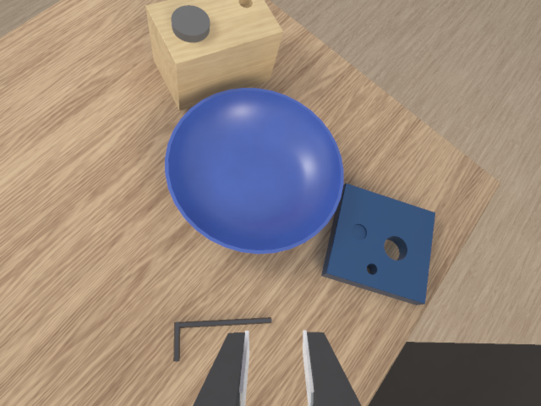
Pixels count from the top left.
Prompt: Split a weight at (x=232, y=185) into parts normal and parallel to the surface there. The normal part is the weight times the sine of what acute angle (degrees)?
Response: 90 degrees

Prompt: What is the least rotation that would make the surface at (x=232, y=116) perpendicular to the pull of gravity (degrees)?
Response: 41 degrees

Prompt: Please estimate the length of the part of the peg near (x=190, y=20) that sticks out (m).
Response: 0.009 m

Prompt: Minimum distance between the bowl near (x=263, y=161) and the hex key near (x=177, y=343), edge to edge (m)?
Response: 0.060 m

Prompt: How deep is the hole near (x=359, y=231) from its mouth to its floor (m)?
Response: 0.003 m

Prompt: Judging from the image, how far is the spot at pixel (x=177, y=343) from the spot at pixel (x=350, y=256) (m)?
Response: 0.173 m

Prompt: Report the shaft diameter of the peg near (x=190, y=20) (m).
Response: 0.033 m

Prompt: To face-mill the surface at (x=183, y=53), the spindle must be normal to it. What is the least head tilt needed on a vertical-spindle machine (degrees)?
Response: 0 degrees

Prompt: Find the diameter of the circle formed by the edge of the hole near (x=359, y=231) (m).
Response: 0.016 m

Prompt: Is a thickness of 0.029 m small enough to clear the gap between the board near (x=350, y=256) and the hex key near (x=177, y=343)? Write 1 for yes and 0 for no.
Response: 1

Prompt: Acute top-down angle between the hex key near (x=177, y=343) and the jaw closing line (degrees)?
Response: 3 degrees

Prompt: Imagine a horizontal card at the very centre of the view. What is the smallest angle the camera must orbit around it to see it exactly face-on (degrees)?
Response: 22 degrees

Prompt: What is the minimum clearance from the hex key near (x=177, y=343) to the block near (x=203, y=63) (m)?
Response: 0.209 m

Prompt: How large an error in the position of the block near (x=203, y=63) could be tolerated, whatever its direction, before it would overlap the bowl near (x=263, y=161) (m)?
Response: 0.017 m

